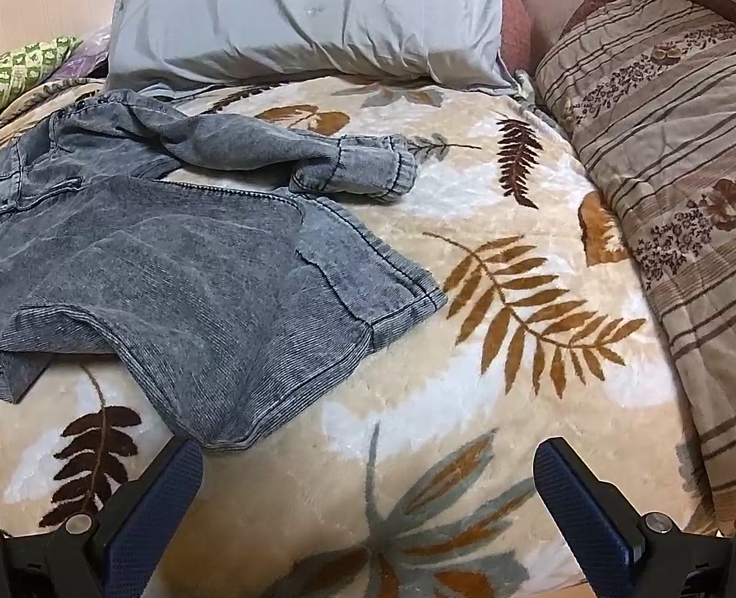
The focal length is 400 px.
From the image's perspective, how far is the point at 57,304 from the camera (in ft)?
0.523

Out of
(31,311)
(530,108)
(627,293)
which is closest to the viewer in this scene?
(31,311)

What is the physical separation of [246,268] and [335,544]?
163mm

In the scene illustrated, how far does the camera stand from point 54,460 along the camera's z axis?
0.167 m

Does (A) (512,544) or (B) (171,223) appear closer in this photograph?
(A) (512,544)

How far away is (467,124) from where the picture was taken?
17.69 inches

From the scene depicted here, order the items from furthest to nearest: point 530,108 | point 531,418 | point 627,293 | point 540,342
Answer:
point 530,108 > point 627,293 > point 540,342 > point 531,418

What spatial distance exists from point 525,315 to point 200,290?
0.208 meters

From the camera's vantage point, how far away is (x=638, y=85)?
358mm

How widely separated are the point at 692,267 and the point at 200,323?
0.359 meters

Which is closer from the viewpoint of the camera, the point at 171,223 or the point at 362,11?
the point at 171,223

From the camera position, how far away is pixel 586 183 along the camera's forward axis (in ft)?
1.309

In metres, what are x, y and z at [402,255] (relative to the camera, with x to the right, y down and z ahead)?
(0.025, -0.032, 0.292)

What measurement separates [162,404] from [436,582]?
6.42 inches

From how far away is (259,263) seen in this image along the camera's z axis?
236 mm

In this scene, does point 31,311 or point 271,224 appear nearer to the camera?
point 31,311

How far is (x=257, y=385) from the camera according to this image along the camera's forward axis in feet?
0.635

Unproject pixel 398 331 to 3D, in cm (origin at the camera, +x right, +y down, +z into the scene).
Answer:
(1.8, 1.9, 23.8)

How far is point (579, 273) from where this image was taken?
0.292 m

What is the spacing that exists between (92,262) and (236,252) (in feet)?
0.305

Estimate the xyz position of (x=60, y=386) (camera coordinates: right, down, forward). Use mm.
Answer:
(-199, 53, 195)

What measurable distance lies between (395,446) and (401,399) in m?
0.027

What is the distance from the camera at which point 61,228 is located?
0.276 metres
